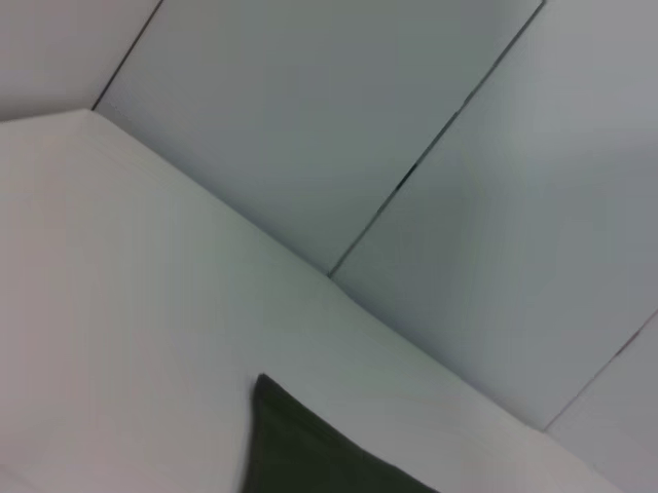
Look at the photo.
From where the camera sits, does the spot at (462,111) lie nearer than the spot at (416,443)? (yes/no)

No.

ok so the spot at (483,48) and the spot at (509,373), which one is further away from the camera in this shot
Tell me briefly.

It's the spot at (509,373).

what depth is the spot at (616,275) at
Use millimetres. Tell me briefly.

811 millimeters, roughly.

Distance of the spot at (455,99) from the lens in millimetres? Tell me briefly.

Approximately 755 millimeters.

